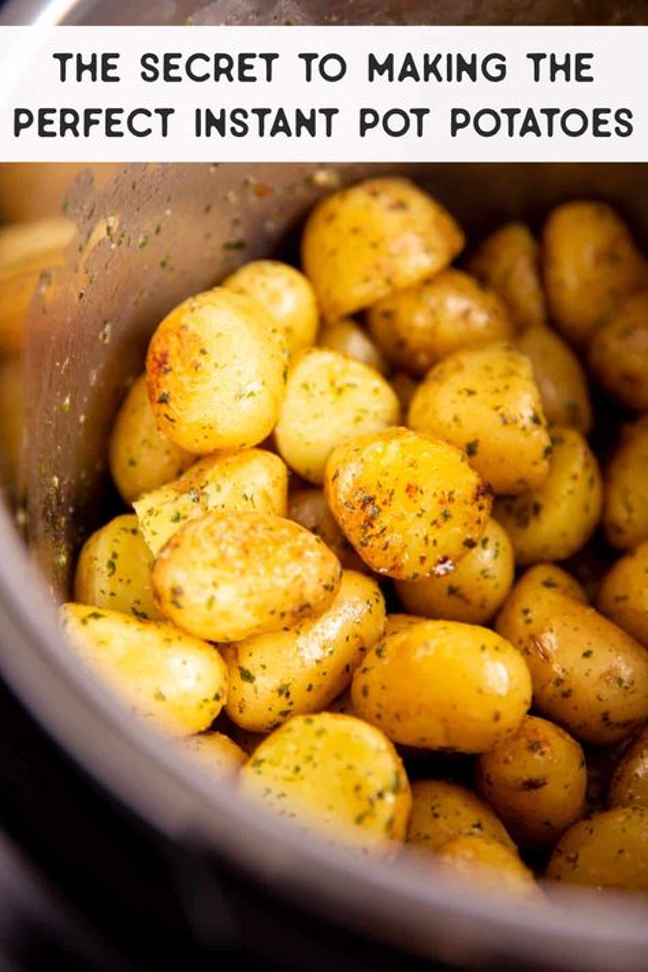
**For my lab report, what is the width of the golden potato at x=244, y=576 in millimetres? Return JSON.**
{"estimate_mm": 29}

**The golden potato at x=244, y=576 is how far from the camera in millimetres? Return JSON.**
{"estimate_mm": 375}

**Let me know the length of the golden potato at x=244, y=576. I need it in millimetres. Return JSON.**
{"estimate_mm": 44}

